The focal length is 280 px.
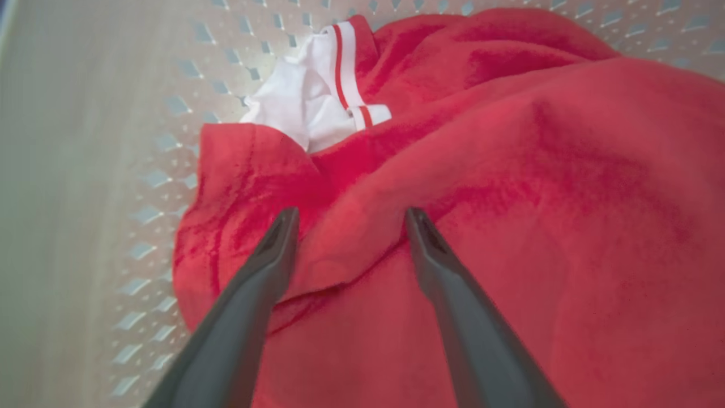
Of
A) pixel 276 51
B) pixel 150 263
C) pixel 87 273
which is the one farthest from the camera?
pixel 276 51

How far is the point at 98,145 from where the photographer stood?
0.270 ft

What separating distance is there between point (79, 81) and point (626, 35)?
203 mm

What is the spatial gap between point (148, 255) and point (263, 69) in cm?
9.9

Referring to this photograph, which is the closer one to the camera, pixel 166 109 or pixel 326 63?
pixel 166 109

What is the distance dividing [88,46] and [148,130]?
3.0cm

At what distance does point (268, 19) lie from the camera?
0.124 meters

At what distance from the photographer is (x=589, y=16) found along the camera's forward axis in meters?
0.117

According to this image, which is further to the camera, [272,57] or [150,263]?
[272,57]

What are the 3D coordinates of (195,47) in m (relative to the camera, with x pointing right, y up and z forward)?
(-0.063, 0.056, 0.101)

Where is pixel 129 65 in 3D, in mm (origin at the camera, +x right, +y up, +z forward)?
(-73, 41, 84)

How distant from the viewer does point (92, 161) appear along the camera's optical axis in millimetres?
82

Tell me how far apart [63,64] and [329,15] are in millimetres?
116

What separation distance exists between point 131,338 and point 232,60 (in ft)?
0.401

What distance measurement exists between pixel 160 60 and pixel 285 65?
67mm

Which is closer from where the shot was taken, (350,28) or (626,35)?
(626,35)

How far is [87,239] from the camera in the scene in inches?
3.37

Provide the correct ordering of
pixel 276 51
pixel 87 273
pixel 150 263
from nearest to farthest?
pixel 87 273 → pixel 150 263 → pixel 276 51

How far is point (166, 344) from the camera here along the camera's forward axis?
0.402 feet

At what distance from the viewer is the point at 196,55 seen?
103 millimetres

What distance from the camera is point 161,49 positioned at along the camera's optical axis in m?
0.091

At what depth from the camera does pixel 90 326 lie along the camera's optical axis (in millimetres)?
91

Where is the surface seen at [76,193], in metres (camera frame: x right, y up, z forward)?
(-0.087, 0.001, 0.080)
